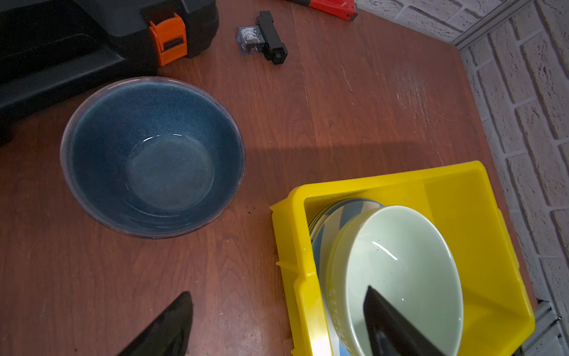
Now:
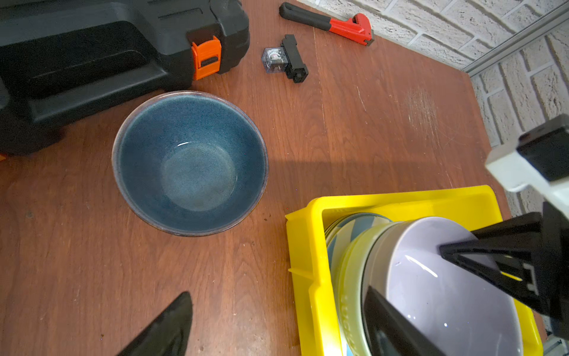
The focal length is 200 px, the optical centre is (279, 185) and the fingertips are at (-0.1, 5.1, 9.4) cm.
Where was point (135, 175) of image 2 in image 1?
[95, 175]
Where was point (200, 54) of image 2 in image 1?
[161, 34]
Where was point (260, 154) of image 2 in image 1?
[235, 143]
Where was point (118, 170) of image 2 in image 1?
[69, 171]
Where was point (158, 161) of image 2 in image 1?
[124, 158]
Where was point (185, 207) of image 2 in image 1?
[159, 207]
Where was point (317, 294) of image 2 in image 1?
[302, 288]
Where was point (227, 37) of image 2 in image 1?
[190, 14]
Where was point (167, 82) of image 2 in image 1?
[126, 69]
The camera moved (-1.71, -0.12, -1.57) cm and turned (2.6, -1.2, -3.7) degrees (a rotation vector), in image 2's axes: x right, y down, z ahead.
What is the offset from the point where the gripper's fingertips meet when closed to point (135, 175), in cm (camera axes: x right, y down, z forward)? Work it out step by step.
Same point in image 1: (95, 175)
Lens distortion: small
Corrected for the turn = (95, 175) rotated by (-2.6, 1.2, 3.7) degrees = (104, 173)
Disparity in x = 104 - 135 = -31 px
Pixels from centre = 104 - 279 = -175 px
Depth = (focal length * move right - pixels from centre * move ahead) / disparity = (200 * (-1.71) - (-175) * (-1.57)) / (-31) = (-342 - 274.75) / (-31) = -616.75 / (-31) = 19.9 cm
Right of the camera = (x - centre x) * depth / focal length = (135 - 279) * 19.9 / 200 = -14.3 cm
Down from the camera = (y - centre y) * depth / focal length = (175 - 185) * 19.9 / 200 = -1.0 cm
Offset = (right, down, depth) - fingertips = (-14.3, -1.0, 19.9) - (-0.1, 5.1, 9.4) = (-14.2, -6.1, 10.5) cm
If I closed now, would that point be between the fingertips? no
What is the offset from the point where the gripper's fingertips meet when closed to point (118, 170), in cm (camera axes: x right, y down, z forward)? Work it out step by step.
Same point in image 1: (69, 171)
Lens distortion: small
Corrected for the turn = (69, 171) rotated by (-2.6, 1.2, 3.7) degrees = (79, 167)
Disparity in x = 79 - 118 = -39 px
Pixels from centre = 79 - 279 = -200 px
Depth = (focal length * move right - pixels from centre * move ahead) / disparity = (200 * (-1.71) - (-200) * (-1.57)) / (-39) = (-342 - 314) / (-39) = -656 / (-39) = 16.8 cm
Right of the camera = (x - centre x) * depth / focal length = (118 - 279) * 16.8 / 200 = -13.5 cm
Down from the camera = (y - centre y) * depth / focal length = (170 - 185) * 16.8 / 200 = -1.3 cm
Offset = (right, down, depth) - fingertips = (-13.5, -1.3, 16.8) - (-0.1, 5.1, 9.4) = (-13.4, -6.4, 7.4) cm
If I closed now, would that point be between the fingertips? no
